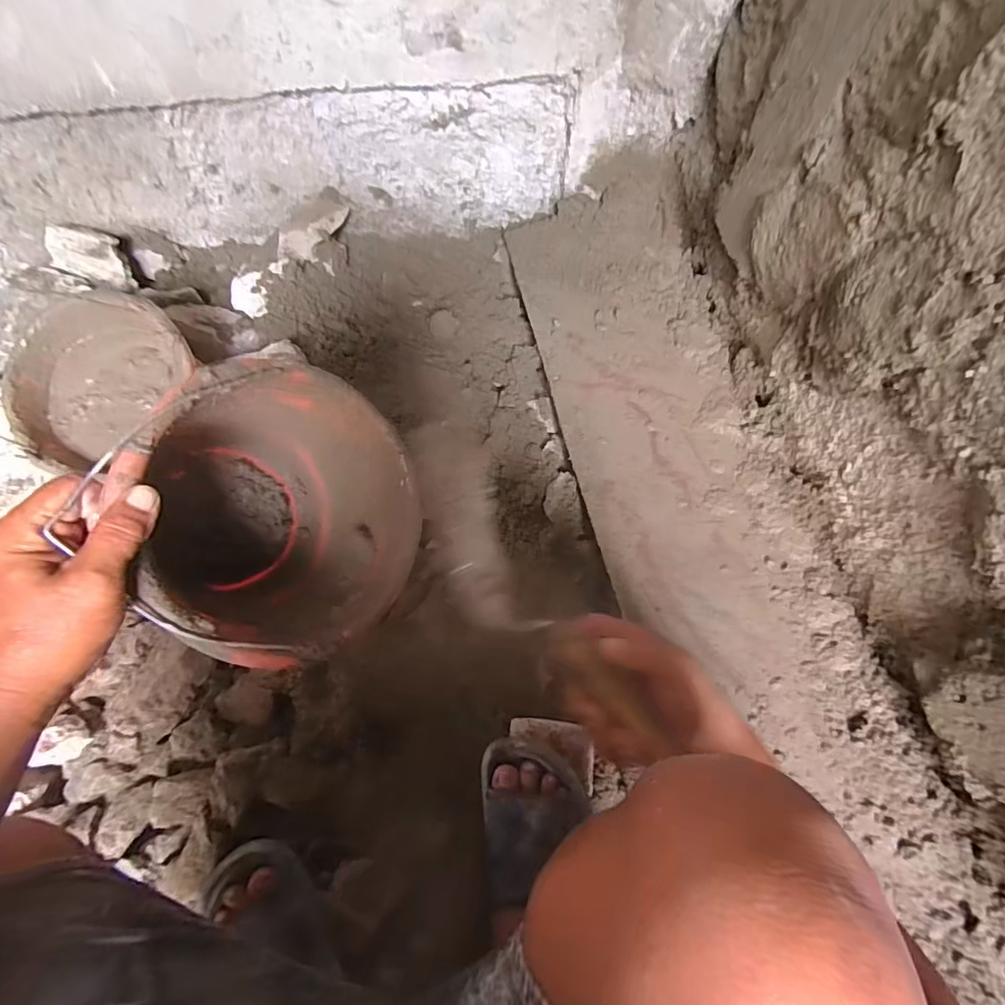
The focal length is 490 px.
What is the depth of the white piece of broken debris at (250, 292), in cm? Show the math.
Edge pixels: (252, 271), (252, 318)
True span ~ 7.4 cm
Apparent span = 318 - 271 = 47 px
Distance = focal length * true span / apparent span = 490 * 7.4 / 47 = 77.1 cm
